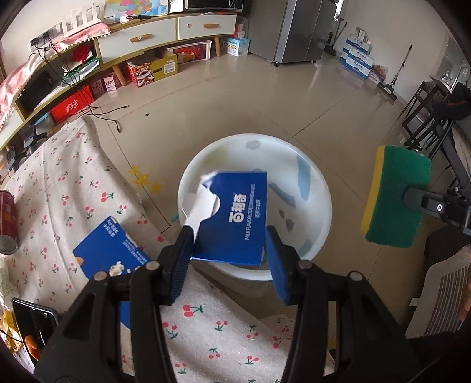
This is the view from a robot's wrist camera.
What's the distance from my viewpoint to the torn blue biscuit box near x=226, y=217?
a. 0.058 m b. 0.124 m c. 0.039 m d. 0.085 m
b. 0.124 m
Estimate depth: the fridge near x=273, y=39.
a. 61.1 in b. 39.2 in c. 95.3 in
b. 39.2 in
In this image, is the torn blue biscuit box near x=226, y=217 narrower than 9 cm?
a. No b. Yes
b. Yes
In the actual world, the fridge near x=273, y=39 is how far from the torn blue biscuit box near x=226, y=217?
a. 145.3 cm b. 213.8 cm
a. 145.3 cm
